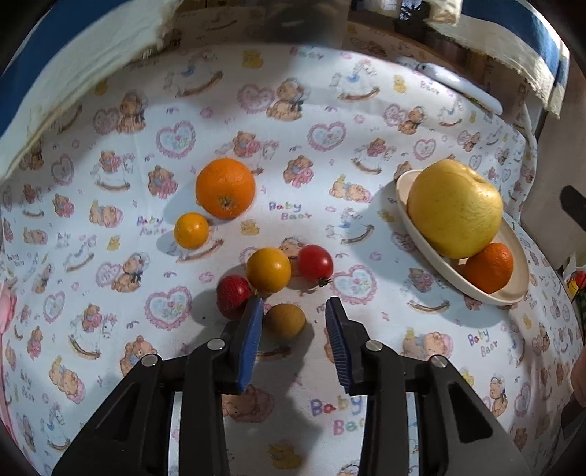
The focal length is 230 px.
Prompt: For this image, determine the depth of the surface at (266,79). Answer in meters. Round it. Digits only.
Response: 0.14

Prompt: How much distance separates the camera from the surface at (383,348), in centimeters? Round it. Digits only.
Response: 7

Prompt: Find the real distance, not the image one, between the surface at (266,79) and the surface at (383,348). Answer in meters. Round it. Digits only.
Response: 0.19

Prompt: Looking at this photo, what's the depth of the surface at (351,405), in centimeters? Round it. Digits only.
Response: 10

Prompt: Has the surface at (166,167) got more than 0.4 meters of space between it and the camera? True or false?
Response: False

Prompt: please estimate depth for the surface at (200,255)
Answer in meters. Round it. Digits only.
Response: 0.16

